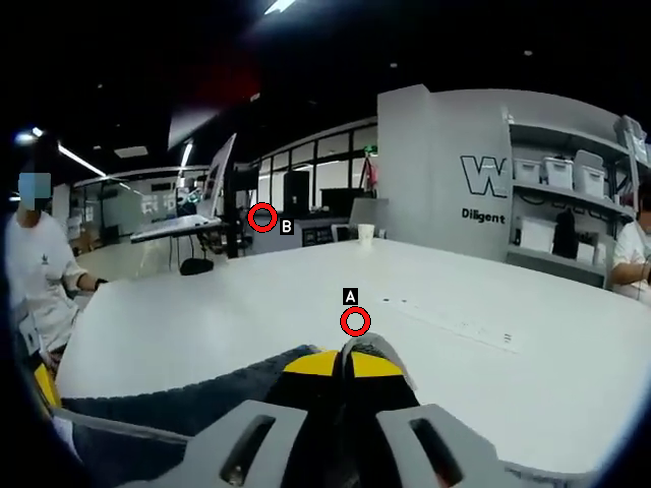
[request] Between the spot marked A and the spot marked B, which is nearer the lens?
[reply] the spot marked A
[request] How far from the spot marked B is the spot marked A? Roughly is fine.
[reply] 2.8 m
